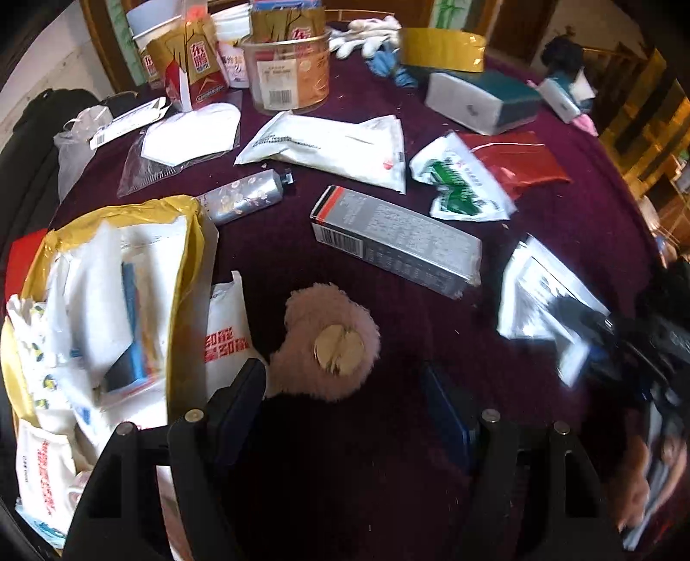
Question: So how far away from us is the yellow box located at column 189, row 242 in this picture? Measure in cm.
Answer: 11 cm

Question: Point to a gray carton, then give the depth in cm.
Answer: column 396, row 242, 13 cm

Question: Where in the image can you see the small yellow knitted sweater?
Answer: There isn't a small yellow knitted sweater in this view.

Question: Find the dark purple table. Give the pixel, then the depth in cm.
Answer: column 560, row 206, 19 cm

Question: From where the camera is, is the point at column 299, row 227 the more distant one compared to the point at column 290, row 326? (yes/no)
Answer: Yes

